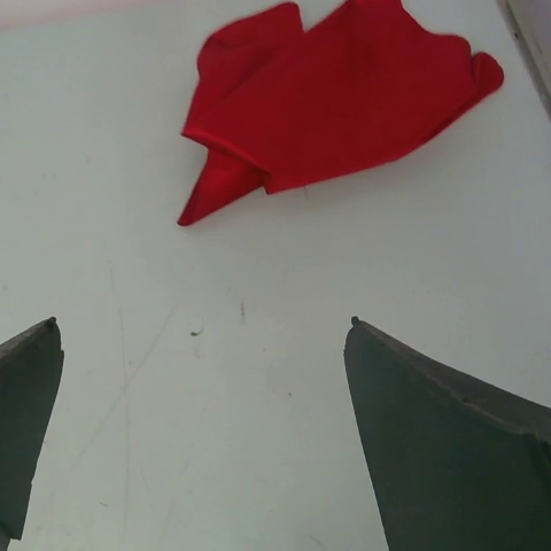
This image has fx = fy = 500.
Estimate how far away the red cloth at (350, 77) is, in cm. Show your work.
True size ~ 31.7 cm
Edges: (183, 130), (466, 42)
Size in the image = sqrt((466 - 183)**2 + (130 - 42)**2) = 296 px
Distance from the camera = focal length * true size / size in the image = 500 * 31.7 / 296 = 53.5 cm
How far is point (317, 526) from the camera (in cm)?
37.0
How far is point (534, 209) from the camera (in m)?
0.443
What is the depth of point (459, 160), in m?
0.473
